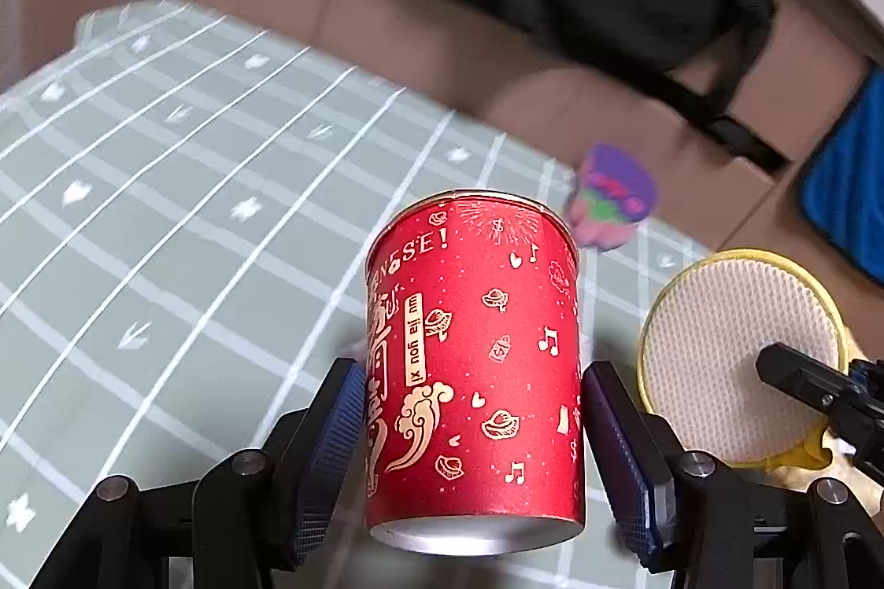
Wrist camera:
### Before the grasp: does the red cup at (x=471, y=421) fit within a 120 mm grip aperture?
yes

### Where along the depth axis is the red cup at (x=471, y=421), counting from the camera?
91 mm

